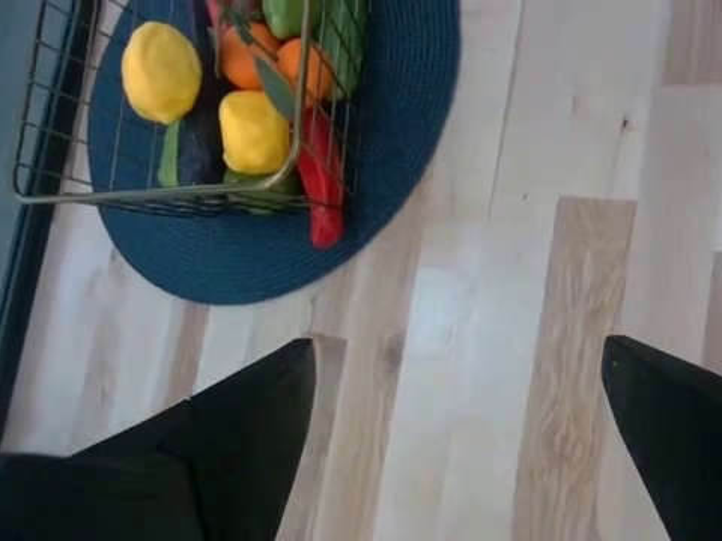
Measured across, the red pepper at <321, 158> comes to twenty-eight millimetres.
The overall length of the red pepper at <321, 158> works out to ninety-three millimetres.
